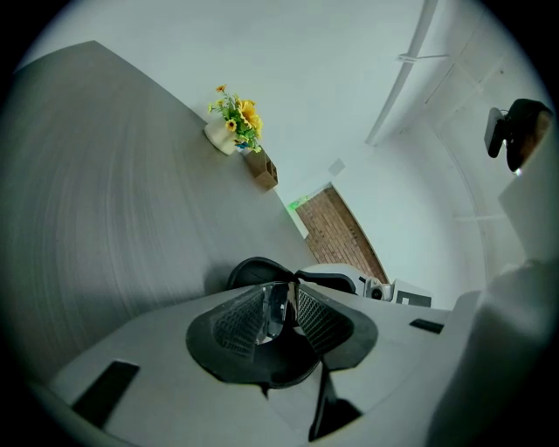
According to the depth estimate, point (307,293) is 4 in from the camera.
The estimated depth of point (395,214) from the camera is 58 in.
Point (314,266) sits 8 in from the camera.
